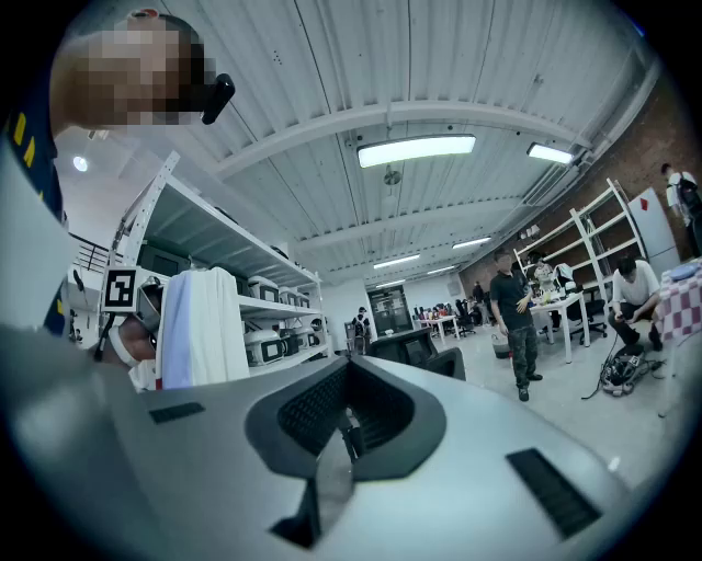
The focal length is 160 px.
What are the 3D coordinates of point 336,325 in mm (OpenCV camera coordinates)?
(-514, 1660, 5232)

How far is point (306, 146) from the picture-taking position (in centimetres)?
141.2

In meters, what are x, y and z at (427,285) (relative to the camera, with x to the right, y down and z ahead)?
(2.668, 0.368, 5.558)

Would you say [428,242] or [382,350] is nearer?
[382,350]

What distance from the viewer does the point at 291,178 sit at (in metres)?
1.755

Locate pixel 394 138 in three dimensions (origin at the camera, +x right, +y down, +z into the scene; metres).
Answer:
(0.459, -1.484, 1.464)

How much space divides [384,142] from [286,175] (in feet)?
3.831

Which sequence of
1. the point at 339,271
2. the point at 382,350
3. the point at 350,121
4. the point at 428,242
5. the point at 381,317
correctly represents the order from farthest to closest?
the point at 381,317
the point at 339,271
the point at 428,242
the point at 350,121
the point at 382,350

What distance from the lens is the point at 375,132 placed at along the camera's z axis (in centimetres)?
137.3

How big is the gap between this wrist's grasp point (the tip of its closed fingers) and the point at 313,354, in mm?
1621

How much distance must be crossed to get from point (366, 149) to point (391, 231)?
230.3 centimetres

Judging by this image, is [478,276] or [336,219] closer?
[336,219]

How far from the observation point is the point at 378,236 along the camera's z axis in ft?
11.533

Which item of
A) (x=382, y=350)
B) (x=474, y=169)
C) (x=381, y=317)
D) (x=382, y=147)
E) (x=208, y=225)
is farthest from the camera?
(x=381, y=317)

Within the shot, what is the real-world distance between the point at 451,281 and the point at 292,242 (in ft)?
17.850

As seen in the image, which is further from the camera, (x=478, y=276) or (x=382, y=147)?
(x=478, y=276)

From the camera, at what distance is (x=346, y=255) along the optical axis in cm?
419.3

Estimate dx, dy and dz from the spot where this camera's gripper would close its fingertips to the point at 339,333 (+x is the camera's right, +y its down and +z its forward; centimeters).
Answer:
(-39.8, 184.8, 506.5)

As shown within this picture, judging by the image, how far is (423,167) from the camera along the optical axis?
1.899m

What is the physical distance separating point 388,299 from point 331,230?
140.26 inches

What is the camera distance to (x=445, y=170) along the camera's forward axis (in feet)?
6.439

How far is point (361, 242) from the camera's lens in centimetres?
365.9

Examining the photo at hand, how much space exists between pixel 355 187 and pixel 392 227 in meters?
1.152

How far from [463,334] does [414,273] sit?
8.662ft

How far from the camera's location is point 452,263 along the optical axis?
527.5 cm

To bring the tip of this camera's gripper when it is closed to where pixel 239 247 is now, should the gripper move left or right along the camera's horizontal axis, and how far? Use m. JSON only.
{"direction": "left", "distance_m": 0.790}

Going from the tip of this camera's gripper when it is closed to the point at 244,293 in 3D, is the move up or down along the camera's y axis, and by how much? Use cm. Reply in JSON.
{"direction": "down", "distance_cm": 7.6}
